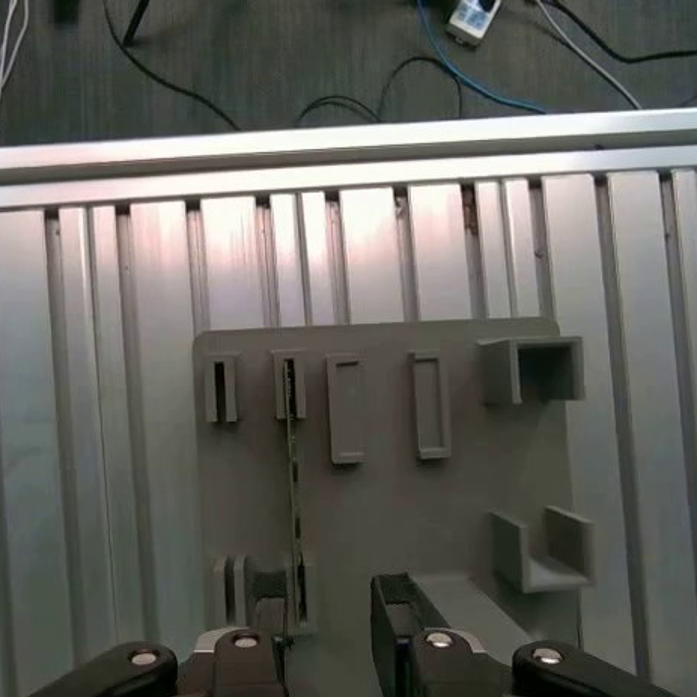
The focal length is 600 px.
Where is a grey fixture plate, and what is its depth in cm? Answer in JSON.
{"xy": [401, 493], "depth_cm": 32.9}
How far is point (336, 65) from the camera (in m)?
1.189
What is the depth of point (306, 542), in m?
0.326
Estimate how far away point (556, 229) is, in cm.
34.6
